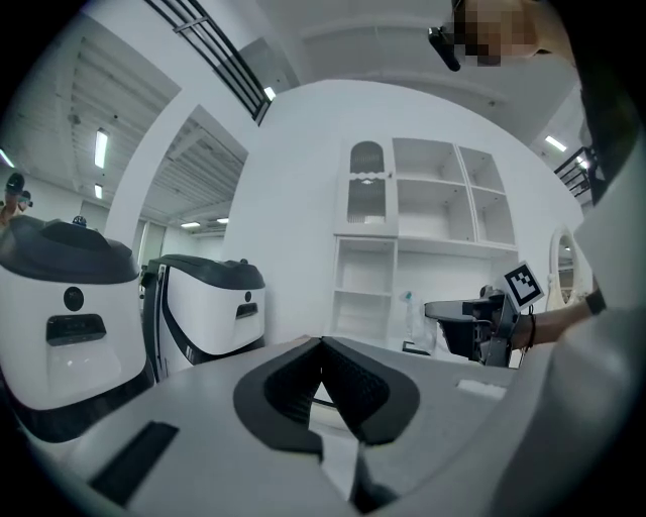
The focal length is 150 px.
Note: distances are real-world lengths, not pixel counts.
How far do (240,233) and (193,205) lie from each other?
3671mm

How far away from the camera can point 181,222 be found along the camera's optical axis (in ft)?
12.94

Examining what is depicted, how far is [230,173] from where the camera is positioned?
7.120 ft

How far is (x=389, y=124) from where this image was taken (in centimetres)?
100.5

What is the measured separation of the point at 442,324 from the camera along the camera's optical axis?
0.665 ft

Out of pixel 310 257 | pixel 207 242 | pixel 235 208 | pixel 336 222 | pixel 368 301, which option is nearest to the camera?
pixel 336 222

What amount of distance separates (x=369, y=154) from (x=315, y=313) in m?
1.01

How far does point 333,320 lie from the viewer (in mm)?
725

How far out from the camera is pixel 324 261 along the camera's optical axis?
985 mm

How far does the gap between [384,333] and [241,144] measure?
84.49 inches

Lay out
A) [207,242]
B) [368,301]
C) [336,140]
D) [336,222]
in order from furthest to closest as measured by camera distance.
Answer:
[207,242], [336,140], [368,301], [336,222]

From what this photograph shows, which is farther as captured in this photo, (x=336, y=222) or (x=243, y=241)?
(x=243, y=241)

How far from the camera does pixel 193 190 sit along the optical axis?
2.61 m

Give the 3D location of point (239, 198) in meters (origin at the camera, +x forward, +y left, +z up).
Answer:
(1.364, 0.825, 0.612)

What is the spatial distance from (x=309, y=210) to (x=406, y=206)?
665 mm

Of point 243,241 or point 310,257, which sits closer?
point 310,257

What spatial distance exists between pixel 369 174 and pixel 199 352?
45.03 inches

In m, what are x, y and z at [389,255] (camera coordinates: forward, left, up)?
(0.815, -0.378, 0.018)

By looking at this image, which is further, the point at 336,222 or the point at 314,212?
the point at 314,212

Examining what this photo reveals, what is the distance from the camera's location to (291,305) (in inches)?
39.77

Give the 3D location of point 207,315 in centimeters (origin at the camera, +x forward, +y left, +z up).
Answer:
(51.1, 46.2, -22.8)

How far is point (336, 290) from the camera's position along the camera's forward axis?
69.0 centimetres

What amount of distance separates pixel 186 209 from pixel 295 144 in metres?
4.43
